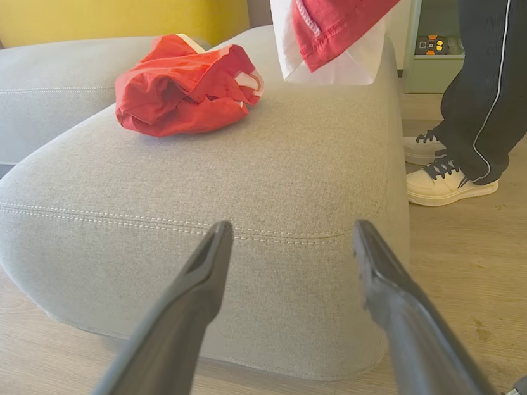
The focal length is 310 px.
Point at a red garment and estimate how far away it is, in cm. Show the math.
Pixel: (184, 93)
Edge pixels: (115, 85), (262, 85)
Span in the image = 262 − 115 = 147 px
Real span ≈ 18.0 cm
Depth = focal length × real span ÷ span in the image = 310 × 18.0 ÷ 147 = 38.0 cm
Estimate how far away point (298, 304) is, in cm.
31.1
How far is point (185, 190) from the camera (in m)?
0.334
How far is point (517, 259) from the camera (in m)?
0.683
